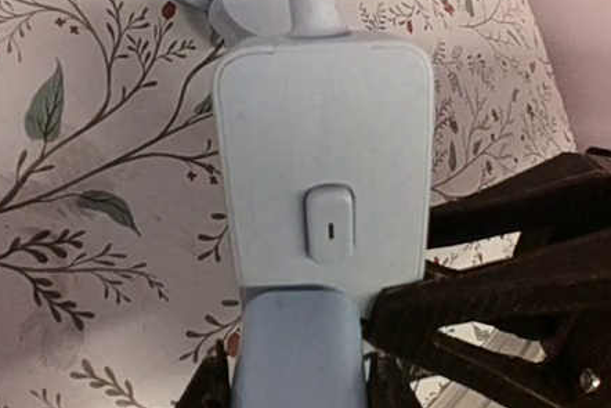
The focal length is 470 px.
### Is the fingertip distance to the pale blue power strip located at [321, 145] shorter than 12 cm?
yes

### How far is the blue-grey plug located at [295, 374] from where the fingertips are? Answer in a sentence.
The blue-grey plug located at [295, 374] lies roughly 1.8 cm from the fingertips.

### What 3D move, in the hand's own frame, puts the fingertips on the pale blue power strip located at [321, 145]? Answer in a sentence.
The fingertips will meet the pale blue power strip located at [321, 145] after a gripper-frame move of 0.4 cm right, 4.7 cm up and 2.0 cm forward.

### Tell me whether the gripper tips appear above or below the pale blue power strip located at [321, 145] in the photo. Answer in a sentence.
In the photo, the gripper tips are below the pale blue power strip located at [321, 145].

